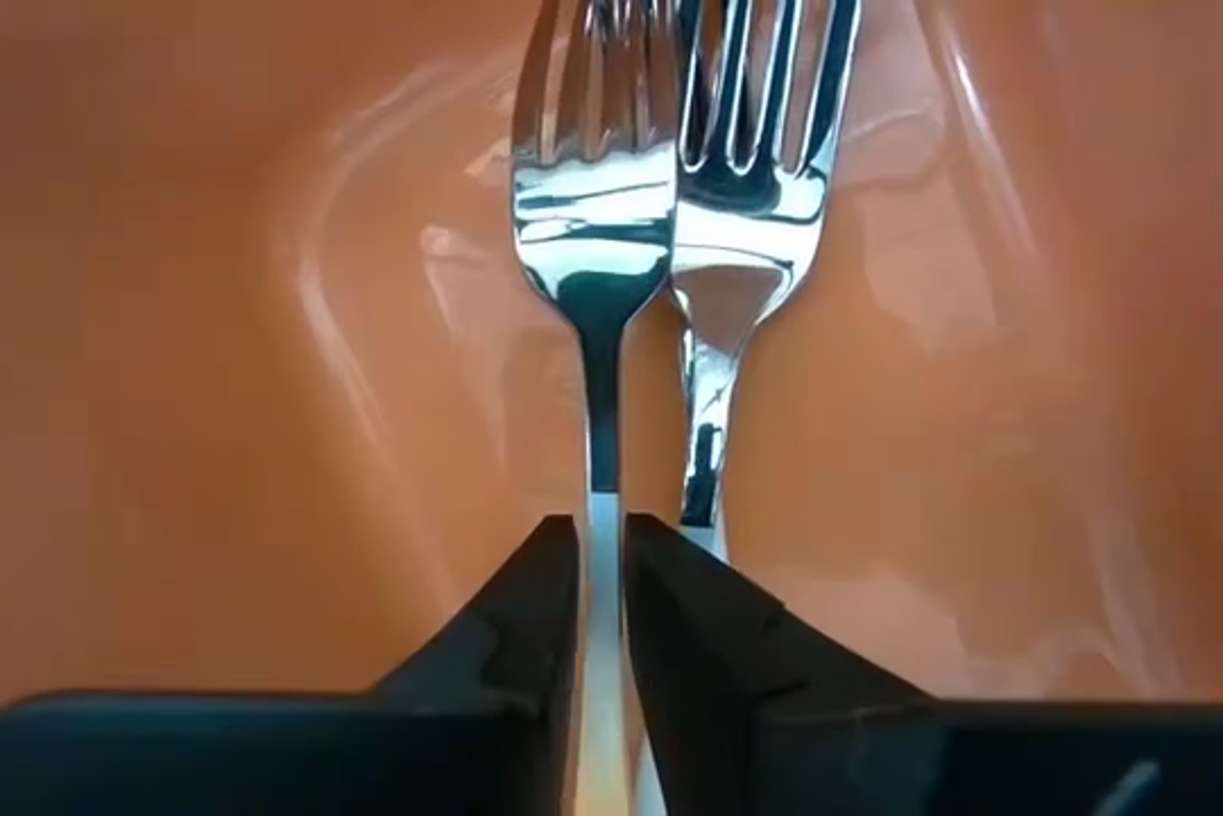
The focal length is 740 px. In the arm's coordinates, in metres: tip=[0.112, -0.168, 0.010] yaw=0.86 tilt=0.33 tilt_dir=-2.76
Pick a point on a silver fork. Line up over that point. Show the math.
Silver fork: at (592, 205)
Where the gripper would land: (616, 506)
Error right in the picture ~ -0.003 m
Error up in the picture ~ 0.050 m
Picture right, in the arm's axes = (cos(yaw), sin(yaw)) = (cos(0.86), sin(0.86)) = (0.652, 0.758)
Picture up, in the arm's axes = (-sin(yaw), cos(yaw)) = (-0.758, 0.652)
Move = error right * picture right + error up * picture up = -0.003 * (0.652, 0.758) + 0.050 * (-0.758, 0.652) = (-0.040, 0.030) m
Goal = tip + move = (0.112, -0.168) + (-0.040, 0.030) = (0.072, -0.138) m
Distance to move = sqrt((-0.040)**2 + 0.030**2) = 0.050 m
Lined up before moving (within 0.02 m)? 0.050 >= 0.02, so no
